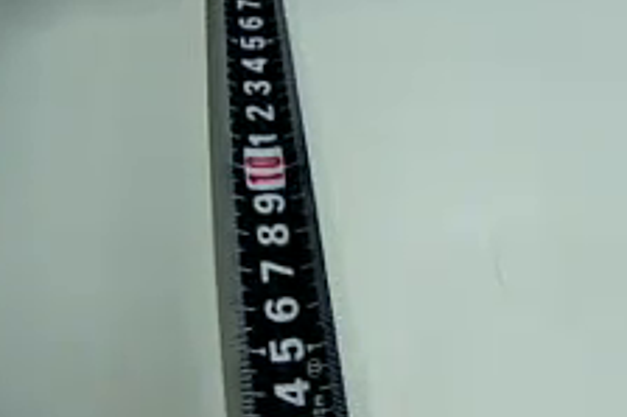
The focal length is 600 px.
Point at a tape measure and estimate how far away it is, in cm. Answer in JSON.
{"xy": [289, 407], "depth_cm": 12.9}
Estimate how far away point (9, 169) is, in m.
0.176
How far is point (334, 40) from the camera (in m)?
0.193
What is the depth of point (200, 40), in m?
0.196
